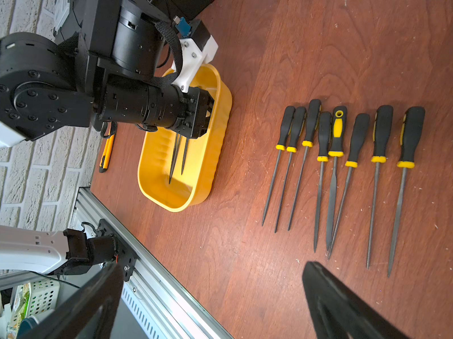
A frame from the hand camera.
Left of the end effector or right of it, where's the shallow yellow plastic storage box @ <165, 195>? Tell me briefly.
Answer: The shallow yellow plastic storage box @ <165, 195> is positioned to the gripper's left.
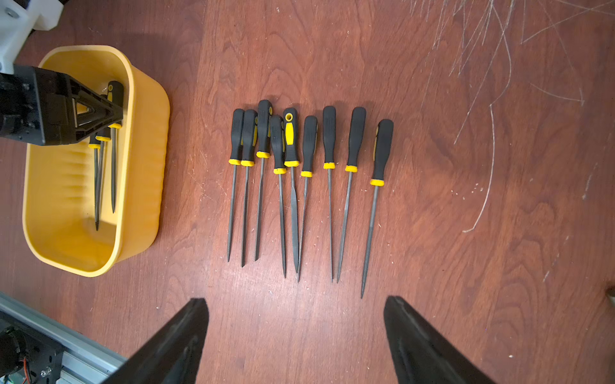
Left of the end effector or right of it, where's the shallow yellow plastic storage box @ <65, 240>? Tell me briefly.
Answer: The shallow yellow plastic storage box @ <65, 240> is positioned to the gripper's left.
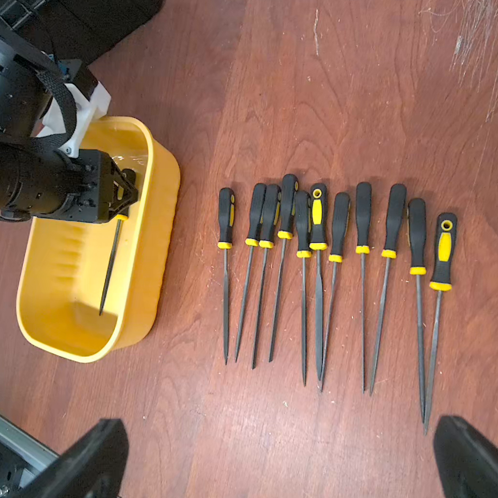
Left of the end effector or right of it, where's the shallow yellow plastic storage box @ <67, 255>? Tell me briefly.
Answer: The shallow yellow plastic storage box @ <67, 255> is positioned to the gripper's left.
